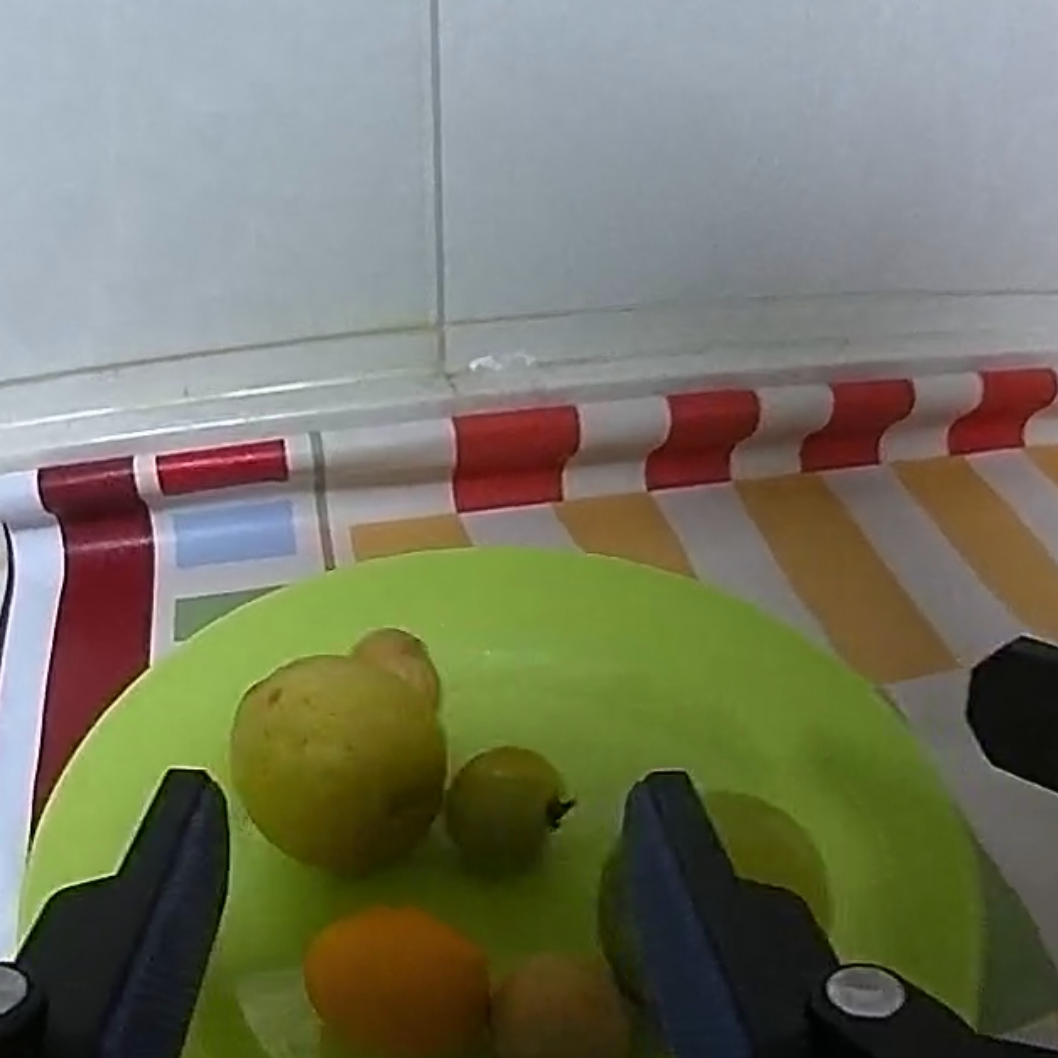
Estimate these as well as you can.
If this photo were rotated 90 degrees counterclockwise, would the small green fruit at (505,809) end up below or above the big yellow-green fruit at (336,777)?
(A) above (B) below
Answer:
A
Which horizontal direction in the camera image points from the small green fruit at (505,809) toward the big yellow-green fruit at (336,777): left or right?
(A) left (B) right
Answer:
A
